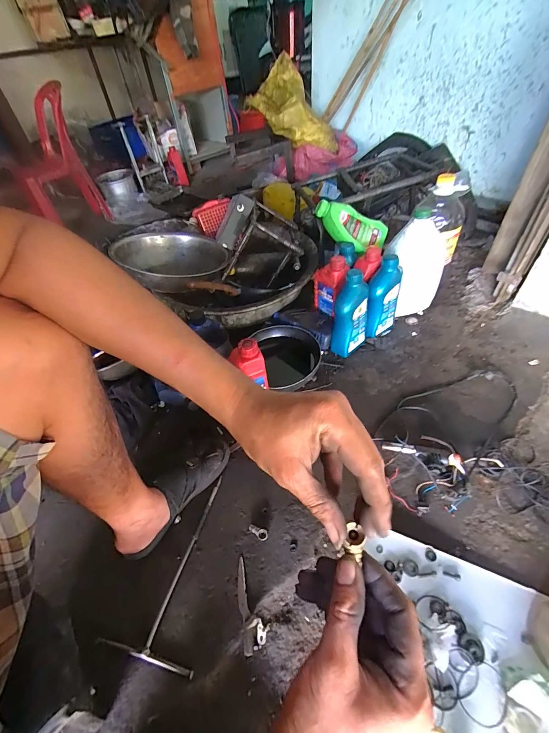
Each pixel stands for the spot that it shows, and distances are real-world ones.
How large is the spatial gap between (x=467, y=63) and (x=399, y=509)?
160.9 cm

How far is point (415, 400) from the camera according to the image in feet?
2.555

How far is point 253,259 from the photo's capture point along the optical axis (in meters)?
1.083

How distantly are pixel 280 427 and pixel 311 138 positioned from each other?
172.8 cm

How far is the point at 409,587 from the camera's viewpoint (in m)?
0.520

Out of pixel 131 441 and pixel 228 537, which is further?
pixel 131 441

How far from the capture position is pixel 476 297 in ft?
3.389

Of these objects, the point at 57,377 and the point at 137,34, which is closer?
the point at 57,377

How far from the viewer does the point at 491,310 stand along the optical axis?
979 mm

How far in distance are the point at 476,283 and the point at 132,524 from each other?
47.76 inches

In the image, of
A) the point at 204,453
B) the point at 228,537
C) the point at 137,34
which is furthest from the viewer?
the point at 137,34

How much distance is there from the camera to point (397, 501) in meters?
0.622

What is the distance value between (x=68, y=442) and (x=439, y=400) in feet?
2.500

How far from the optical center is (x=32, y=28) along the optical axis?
1.677 metres

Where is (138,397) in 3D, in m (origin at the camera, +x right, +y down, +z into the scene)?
(-0.370, 0.083, 0.847)

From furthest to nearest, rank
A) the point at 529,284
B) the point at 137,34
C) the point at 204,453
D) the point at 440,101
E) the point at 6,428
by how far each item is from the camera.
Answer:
1. the point at 137,34
2. the point at 440,101
3. the point at 529,284
4. the point at 204,453
5. the point at 6,428

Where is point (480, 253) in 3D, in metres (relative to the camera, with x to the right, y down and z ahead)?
(0.781, -0.427, 1.183)

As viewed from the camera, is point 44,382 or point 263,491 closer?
point 44,382

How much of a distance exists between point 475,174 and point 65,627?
191.5cm

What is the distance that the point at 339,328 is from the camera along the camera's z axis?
0.890 m

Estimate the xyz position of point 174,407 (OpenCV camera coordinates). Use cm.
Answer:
(-28.1, 11.6, 88.1)

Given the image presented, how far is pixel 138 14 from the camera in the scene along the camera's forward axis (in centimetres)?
139.0

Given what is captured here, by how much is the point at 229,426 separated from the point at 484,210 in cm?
159.0
